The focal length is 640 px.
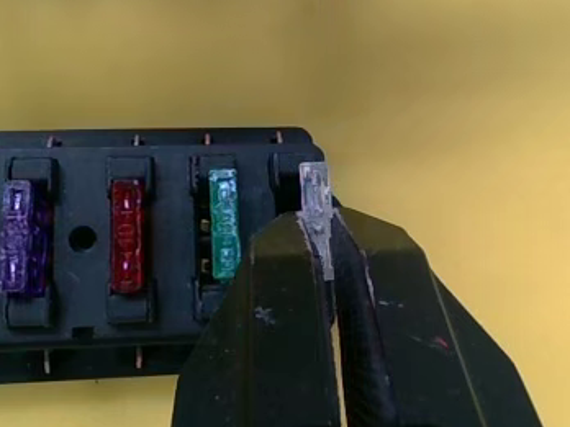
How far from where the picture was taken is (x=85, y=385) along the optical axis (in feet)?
0.45

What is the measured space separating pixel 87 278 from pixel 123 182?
19 millimetres

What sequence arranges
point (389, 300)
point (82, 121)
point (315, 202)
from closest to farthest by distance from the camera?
point (389, 300) < point (315, 202) < point (82, 121)

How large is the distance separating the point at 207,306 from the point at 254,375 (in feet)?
0.19

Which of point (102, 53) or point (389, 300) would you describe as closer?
point (389, 300)

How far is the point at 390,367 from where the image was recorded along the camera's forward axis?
0.07m

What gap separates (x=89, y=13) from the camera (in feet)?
0.49

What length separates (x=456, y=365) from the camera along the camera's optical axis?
6.6 centimetres

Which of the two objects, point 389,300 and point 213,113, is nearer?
point 389,300

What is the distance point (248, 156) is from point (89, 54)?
5.3cm

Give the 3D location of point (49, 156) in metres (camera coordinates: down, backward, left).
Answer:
(-0.011, -0.121, 0.045)

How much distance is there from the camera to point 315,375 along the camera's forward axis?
63mm

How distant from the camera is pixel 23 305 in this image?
0.371 feet

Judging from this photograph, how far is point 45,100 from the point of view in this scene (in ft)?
0.48

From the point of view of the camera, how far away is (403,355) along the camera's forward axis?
0.217 ft

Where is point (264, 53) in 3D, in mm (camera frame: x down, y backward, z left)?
(-39, -156, 5)

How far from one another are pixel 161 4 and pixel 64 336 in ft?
0.27

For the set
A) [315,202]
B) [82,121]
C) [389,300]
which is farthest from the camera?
[82,121]

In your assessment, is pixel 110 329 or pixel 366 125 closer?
pixel 110 329

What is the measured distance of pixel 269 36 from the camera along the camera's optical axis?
15.6 centimetres

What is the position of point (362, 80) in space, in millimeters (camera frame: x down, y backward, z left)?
(-33, -158, -19)

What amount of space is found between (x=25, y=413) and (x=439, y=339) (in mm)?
100
